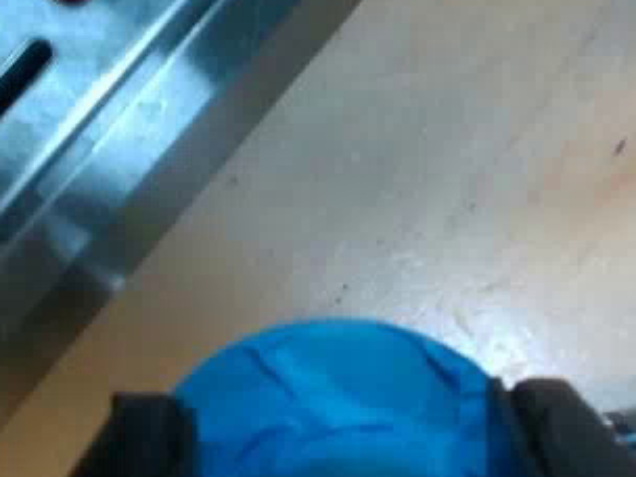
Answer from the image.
Depth reading at the blue tamper at x=335, y=436, in inches? No need to be exact.
5

Of the two, the spot at pixel x=237, y=13 and the spot at pixel x=229, y=417, which is closest to the camera?
spot at pixel x=229, y=417

Looking at this photo, is the spot at pixel x=118, y=24 or the spot at pixel x=170, y=375 farther from where the picture was taken?
spot at pixel x=170, y=375

Quick one: depth of the spot at pixel x=333, y=262, in inches? No need to be exact.
11

How far from the camera would you say the spot at pixel x=578, y=47 is, in inches? No need to be exact.
12

Checking: how far is the blue tamper at x=335, y=436 from the spot at pixel x=118, y=24, in inches? No need to be exact.
5

